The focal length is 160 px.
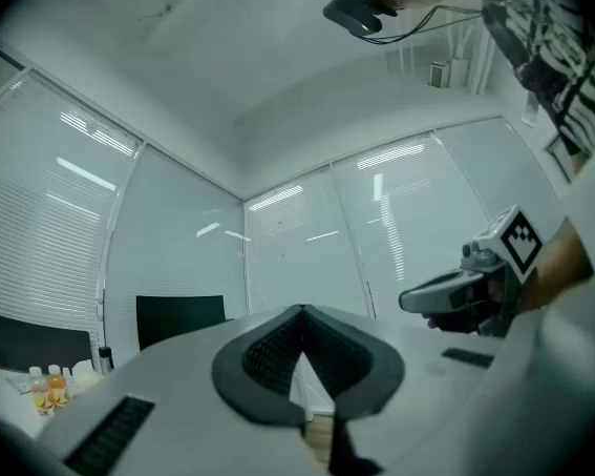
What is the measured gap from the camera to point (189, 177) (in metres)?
1.28

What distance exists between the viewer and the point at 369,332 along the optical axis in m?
0.07

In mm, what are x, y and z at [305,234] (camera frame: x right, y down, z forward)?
(80, -30, 1507)

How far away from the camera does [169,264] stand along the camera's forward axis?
97.1cm

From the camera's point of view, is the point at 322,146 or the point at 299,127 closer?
the point at 322,146

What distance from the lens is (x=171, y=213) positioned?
106.2 cm

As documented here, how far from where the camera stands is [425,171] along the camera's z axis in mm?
1152

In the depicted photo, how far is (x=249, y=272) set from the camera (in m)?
1.67

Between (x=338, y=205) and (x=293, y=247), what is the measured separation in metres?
0.59

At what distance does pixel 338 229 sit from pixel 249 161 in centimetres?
166.6

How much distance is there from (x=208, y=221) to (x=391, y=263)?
1.67 metres

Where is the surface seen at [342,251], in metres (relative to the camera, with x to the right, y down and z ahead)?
(0.388, 0.120, 1.335)

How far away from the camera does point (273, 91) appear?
5.936ft

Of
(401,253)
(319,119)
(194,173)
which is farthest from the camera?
(319,119)

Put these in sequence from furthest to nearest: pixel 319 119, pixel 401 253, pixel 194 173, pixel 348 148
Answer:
pixel 319 119, pixel 348 148, pixel 194 173, pixel 401 253

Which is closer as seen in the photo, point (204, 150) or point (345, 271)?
point (345, 271)

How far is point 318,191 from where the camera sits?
5.103ft

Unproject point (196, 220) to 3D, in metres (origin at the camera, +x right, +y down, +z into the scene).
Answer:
(-0.908, -0.152, 1.281)

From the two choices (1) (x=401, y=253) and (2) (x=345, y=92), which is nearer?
(1) (x=401, y=253)

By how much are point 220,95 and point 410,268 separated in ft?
10.17

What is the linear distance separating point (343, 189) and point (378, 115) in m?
1.06

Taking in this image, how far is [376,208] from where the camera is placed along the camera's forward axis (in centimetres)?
129.2

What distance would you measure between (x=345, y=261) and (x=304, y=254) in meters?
0.38
